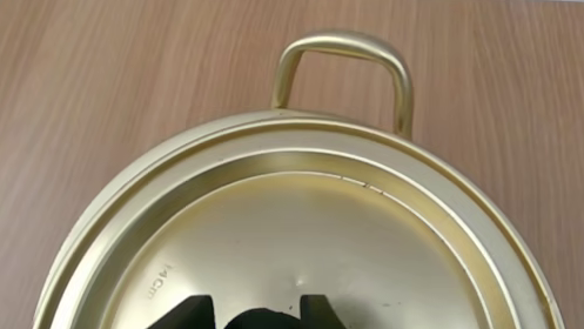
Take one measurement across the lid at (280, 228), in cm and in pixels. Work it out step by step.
Real size ~ 15.4 cm
Opposite edges: (96, 197), (541, 274)
Size in pixels = sqrt((541 - 96)**2 + (274 - 197)**2) = 452 px
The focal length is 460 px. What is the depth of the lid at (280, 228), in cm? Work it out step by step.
Distance = focal length * real size / size in pixels = 460 * 15.4 / 452 = 15.7 cm
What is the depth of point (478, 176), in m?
0.237
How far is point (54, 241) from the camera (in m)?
0.246
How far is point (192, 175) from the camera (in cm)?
16.4
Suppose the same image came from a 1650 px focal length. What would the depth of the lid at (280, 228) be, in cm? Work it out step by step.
Distance = focal length * real size / size in pixels = 1650 * 15.4 / 452 = 56.2 cm
